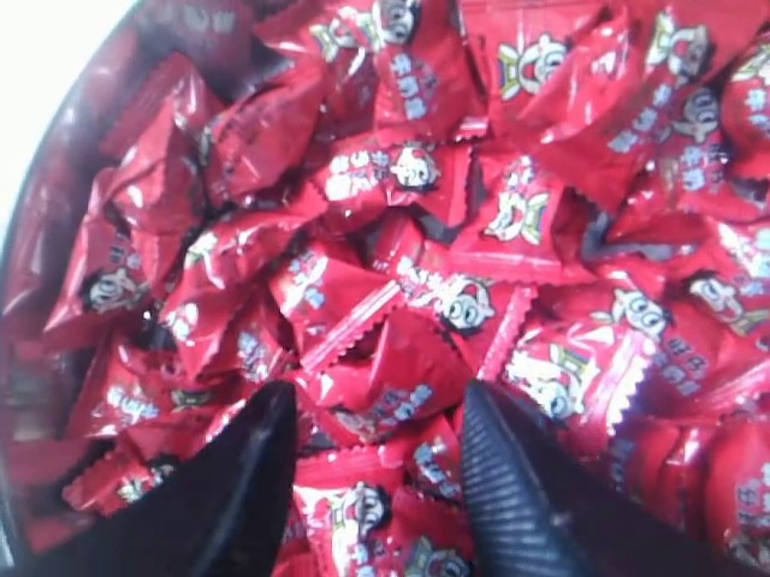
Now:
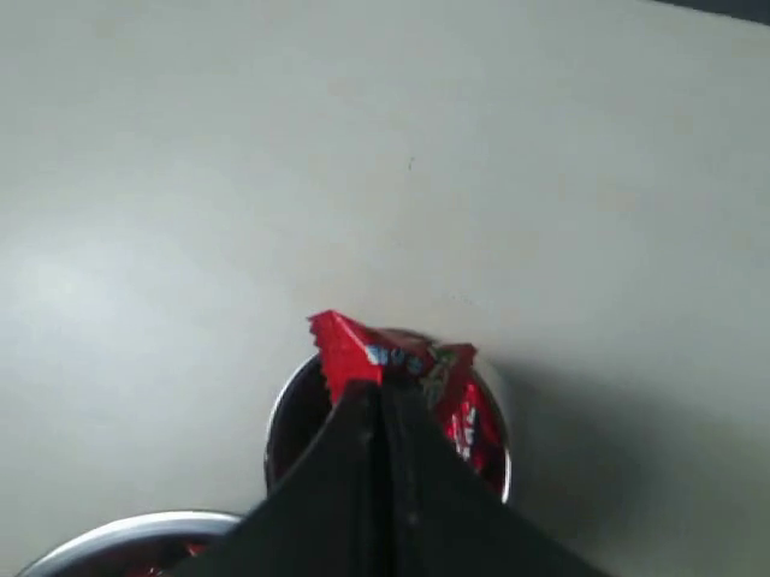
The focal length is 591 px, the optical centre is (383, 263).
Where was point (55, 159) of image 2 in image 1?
out of view
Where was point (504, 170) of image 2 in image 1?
out of view
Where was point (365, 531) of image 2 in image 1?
on the gripper
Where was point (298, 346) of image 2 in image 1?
out of view
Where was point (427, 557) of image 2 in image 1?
on the gripper
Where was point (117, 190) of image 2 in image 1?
out of view
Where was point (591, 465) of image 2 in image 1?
out of view
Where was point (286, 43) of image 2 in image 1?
out of view
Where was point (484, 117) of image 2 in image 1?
out of view
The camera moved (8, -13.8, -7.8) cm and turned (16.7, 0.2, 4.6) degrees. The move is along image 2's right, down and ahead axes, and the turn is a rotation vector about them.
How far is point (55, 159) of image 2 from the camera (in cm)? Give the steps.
Same point in image 1: out of view, so can't triangulate
Depth ≈ 30.8 cm
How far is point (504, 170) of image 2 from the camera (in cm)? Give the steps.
Same point in image 1: out of view, so can't triangulate
Depth ≈ 24.7 cm
